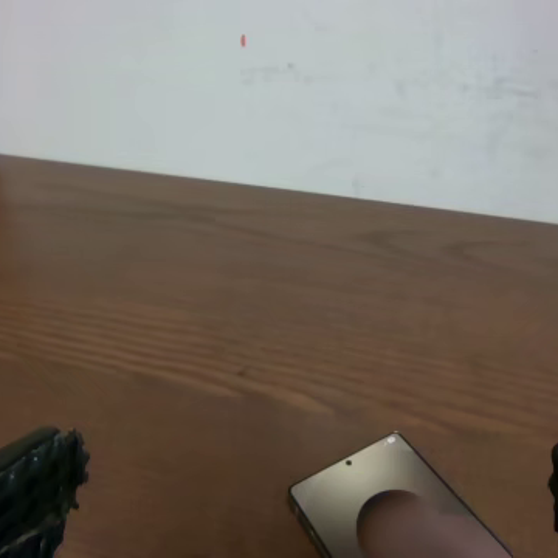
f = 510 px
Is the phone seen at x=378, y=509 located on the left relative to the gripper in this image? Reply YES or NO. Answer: NO
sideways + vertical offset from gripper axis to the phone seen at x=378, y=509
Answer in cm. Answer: 3.1 cm right, 14.2 cm down
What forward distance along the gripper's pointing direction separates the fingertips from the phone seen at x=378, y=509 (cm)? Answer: ~10.5 cm
